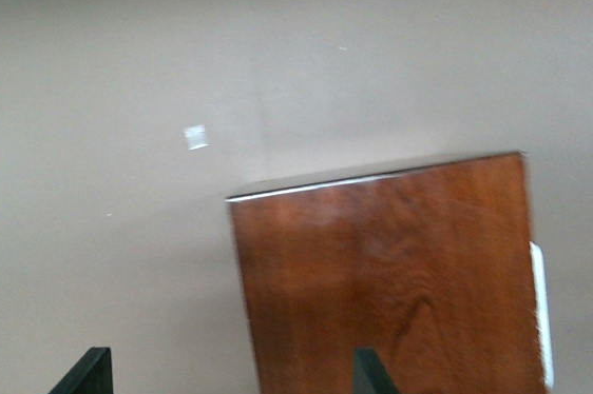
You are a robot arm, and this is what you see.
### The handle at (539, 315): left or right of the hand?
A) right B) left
A

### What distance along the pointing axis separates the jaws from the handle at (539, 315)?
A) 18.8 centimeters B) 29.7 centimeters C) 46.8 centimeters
A

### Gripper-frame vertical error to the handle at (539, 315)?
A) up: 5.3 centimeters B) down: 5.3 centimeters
B

